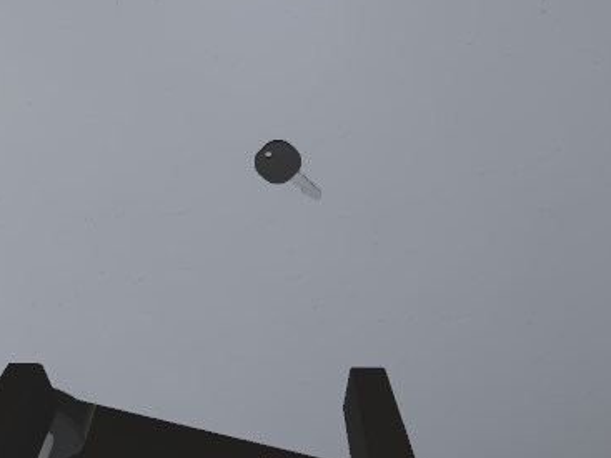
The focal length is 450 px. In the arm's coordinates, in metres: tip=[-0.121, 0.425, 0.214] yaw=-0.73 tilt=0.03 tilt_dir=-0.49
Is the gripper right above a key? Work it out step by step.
Key: at (283, 167)
Where the gripper would land: (222, 159)
Gap right in the picture ≈ 0.034 m
Gap up in the picture ≈ -0.004 m
Picture right, in the arm's axes = (cos(yaw), sin(yaw)) = (cos(-0.73), sin(-0.73)) = (0.745, -0.667)
Picture up, in the arm's axes = (-sin(yaw), cos(yaw)) = (0.667, 0.745)
Move = gap right · picture right + gap up · picture up = 0.034 · (0.745, -0.667) + (-0.004) · (0.667, 0.745) = (0.023, -0.026) m
Target = tip + move = (-0.121, 0.425) + (0.023, -0.026) = (-0.098, 0.399) m
Distance to move = √(0.023² + (-0.026)²) = 0.035 m
Lined up (within 0.02 m)? 0.035 ≥ 0.02, so no
